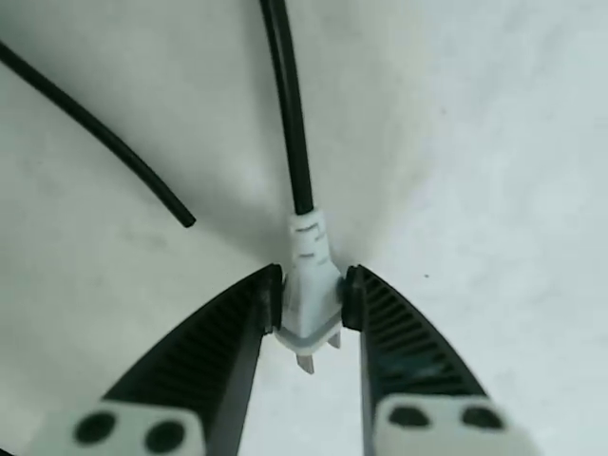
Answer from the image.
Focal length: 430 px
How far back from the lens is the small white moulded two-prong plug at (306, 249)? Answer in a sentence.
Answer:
The estimated depth of the small white moulded two-prong plug at (306, 249) from the camera is 0.112m.
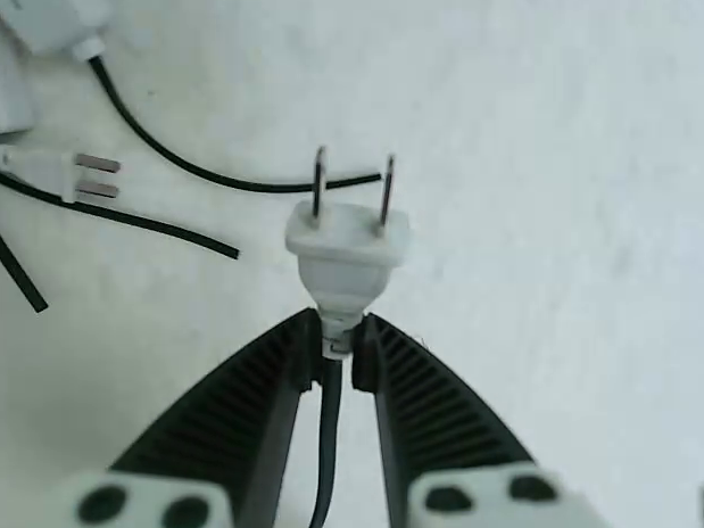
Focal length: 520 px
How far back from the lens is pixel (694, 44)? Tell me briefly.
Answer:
The estimated depth of pixel (694, 44) from the camera is 0.194m.
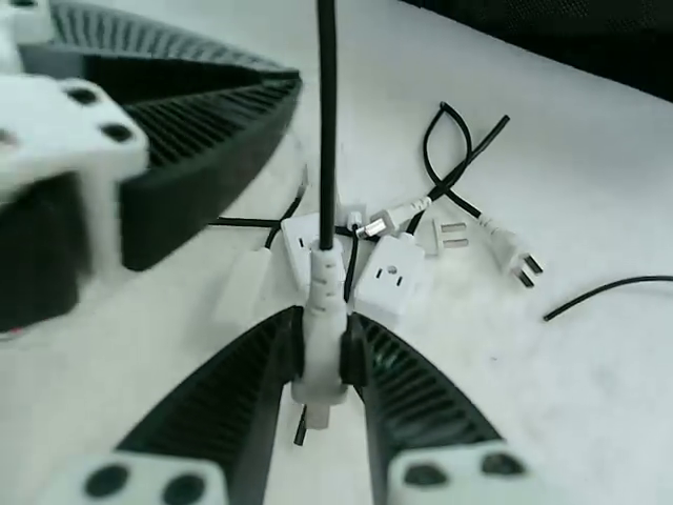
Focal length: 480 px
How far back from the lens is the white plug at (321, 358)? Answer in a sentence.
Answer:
The estimated depth of the white plug at (321, 358) from the camera is 0.125m.
